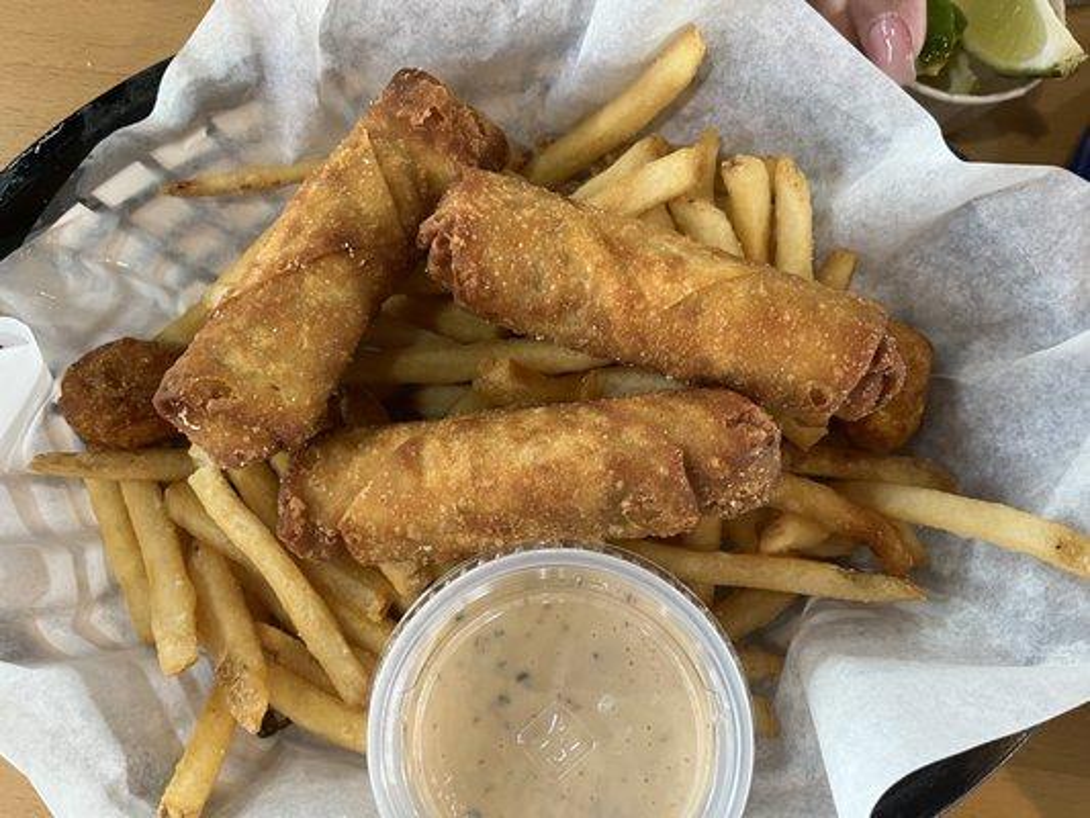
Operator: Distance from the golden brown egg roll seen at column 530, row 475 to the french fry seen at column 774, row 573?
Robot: 5.9 cm
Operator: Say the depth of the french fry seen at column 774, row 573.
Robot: 40.7 cm
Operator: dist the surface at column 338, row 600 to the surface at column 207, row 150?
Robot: 10.5 cm
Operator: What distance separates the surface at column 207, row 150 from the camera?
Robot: 43.7 cm
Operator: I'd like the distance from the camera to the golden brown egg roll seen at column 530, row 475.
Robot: 38.4 cm
